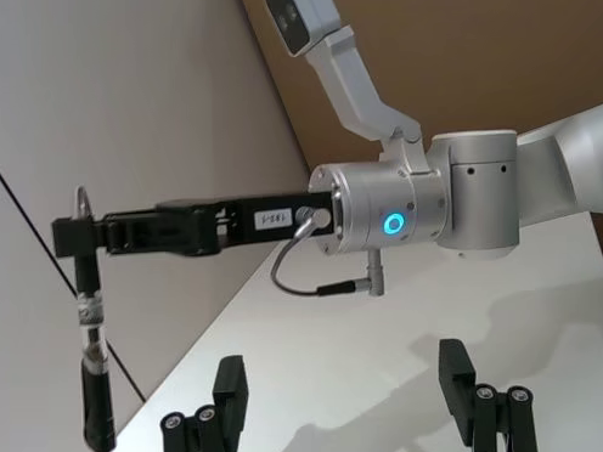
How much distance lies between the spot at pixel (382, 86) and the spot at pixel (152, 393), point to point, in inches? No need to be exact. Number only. 23
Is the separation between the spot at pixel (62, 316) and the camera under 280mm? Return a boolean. false
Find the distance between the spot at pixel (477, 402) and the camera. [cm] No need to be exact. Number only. 16
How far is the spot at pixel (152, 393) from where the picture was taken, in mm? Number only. 598
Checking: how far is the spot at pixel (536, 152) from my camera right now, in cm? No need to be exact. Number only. 32
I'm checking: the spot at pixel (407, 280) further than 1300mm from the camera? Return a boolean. false
